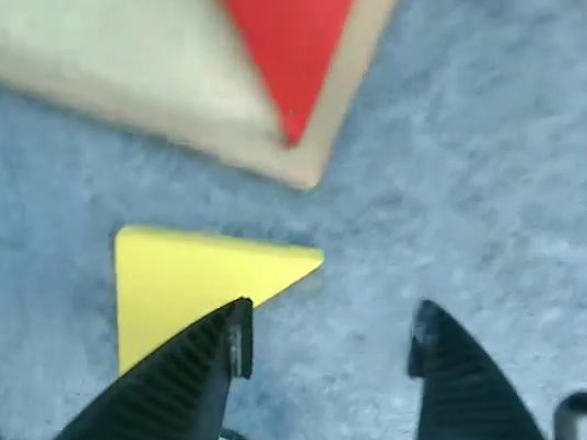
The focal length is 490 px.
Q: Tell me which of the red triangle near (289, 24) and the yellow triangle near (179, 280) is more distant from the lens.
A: the yellow triangle
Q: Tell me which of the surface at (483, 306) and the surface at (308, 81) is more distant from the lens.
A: the surface at (483, 306)
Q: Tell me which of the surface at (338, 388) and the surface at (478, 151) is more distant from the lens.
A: the surface at (338, 388)
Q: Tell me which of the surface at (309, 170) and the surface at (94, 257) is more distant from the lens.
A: the surface at (94, 257)
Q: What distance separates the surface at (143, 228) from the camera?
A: 0.170 m
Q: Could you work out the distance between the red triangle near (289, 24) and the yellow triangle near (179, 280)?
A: 0.092 m
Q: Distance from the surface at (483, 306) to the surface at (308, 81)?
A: 0.105 m
